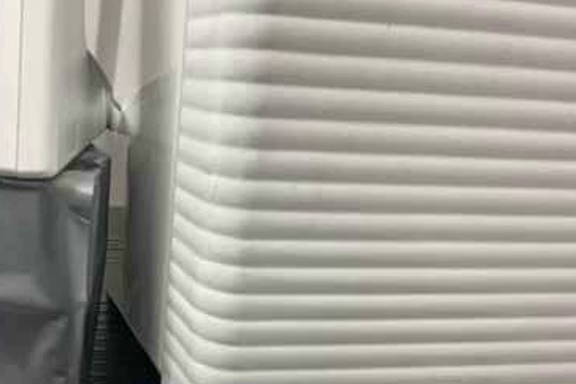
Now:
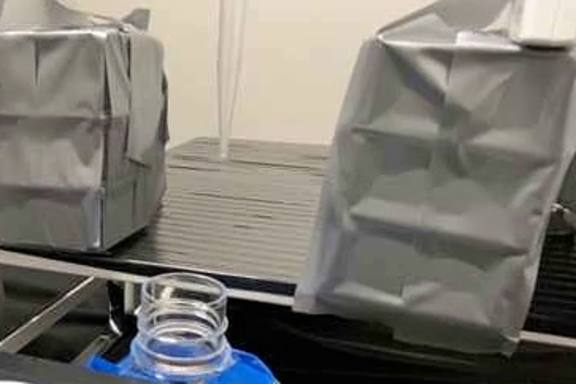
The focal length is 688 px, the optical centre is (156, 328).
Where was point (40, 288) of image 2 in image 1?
out of view
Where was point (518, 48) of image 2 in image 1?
out of view
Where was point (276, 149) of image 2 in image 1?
out of view
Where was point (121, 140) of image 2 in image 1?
out of view
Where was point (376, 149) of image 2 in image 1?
out of view
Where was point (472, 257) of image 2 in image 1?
out of view
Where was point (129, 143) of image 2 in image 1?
out of view
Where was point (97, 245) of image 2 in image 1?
out of view
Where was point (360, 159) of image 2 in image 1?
out of view
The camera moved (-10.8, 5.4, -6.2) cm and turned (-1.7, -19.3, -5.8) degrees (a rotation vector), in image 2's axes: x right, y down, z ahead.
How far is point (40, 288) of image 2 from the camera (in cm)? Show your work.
In image 1: out of view, so can't triangulate
Estimated depth ≈ 53.7 cm
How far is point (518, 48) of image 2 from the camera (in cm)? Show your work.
In image 1: out of view, so can't triangulate
Estimated depth ≈ 25.7 cm
